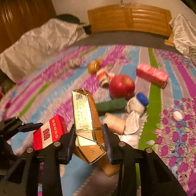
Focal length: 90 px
Would the orange-labelled jar at (x=104, y=77) be farther from the viewpoint than the green sponge at (x=111, y=105)? Yes or no?
Answer:
Yes
How far off is the spot at (x=117, y=28) from whoever took this picture? A rough figure will do. Use a full sentence.
Answer:
The distance from the camera to the spot at (x=117, y=28) is 125 centimeters.
Compute the norm of the vector from the blue cap at (x=142, y=99) to the spot at (x=106, y=25). A rough figure will do. Use a full sentence.
Answer:
A string stretched from the blue cap at (x=142, y=99) to the spot at (x=106, y=25) would measure 172 centimeters.
distance camera the pink carton at (x=151, y=74)
A rough figure will do. Use a full sentence.
Answer:
In this image, the depth of the pink carton at (x=151, y=74) is roughly 29 centimeters.
The red apple at (x=121, y=86) closer than the blue cap at (x=142, y=99)? Yes or no?
Answer:
No
